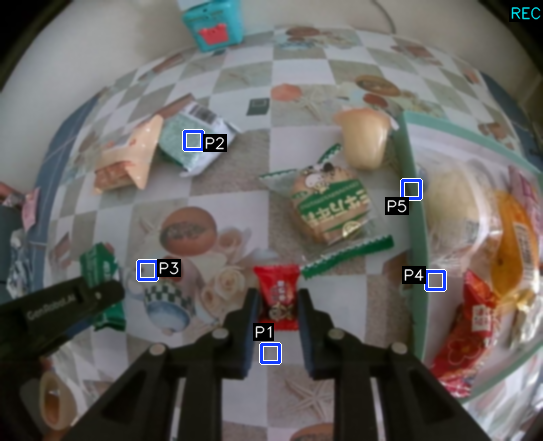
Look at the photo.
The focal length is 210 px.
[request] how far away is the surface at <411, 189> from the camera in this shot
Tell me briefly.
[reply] That's 12.0 cm.
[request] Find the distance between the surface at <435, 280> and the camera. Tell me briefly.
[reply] Around 11.9 cm.
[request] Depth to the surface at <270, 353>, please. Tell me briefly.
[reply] Around 12.7 cm.
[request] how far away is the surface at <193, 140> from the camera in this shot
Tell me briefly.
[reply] The camera is 13.9 cm from the surface at <193, 140>.
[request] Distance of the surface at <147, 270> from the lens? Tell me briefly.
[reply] Depth: 15.0 cm.
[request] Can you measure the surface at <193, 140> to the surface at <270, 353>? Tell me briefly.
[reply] That's roughly 16.5 cm.
